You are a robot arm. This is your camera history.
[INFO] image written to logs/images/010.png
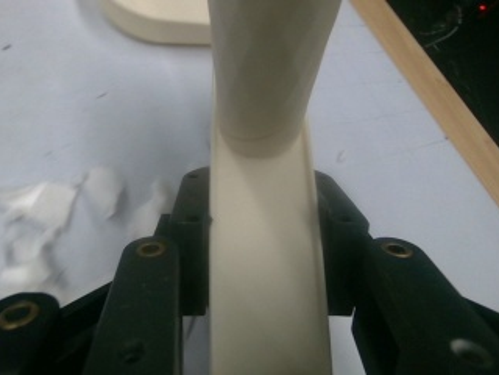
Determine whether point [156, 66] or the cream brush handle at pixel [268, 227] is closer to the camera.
cream brush handle at pixel [268, 227]
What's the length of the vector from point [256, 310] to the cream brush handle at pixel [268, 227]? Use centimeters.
2.0
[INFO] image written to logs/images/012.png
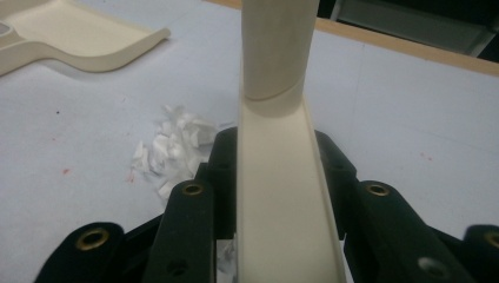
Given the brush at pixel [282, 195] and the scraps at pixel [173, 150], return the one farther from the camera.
scraps
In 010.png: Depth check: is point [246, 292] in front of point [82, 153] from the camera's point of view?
yes
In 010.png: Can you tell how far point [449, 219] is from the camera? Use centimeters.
22.5
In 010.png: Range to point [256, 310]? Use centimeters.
7.6
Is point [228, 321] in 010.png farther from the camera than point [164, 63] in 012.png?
no
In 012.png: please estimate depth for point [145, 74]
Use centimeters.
24.8
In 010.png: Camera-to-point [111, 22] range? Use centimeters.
18.9
